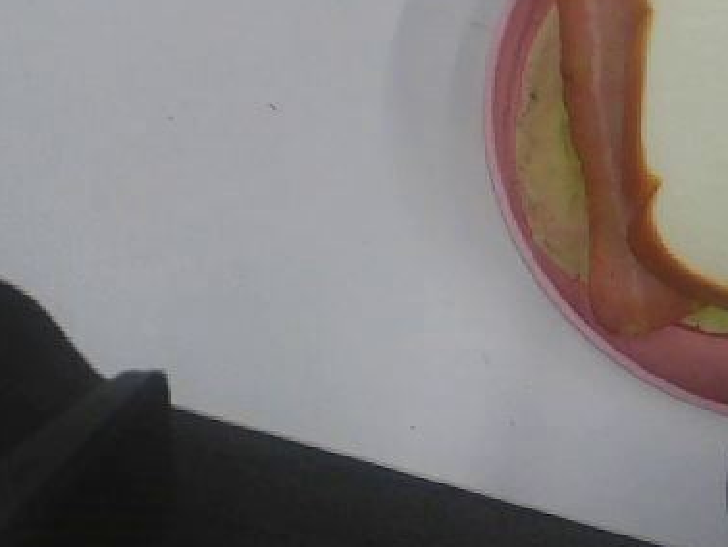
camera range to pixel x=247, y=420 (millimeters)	339
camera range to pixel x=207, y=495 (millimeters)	339
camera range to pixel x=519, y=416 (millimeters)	337
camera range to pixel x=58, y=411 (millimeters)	342
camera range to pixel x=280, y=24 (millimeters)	362
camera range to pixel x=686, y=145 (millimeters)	300
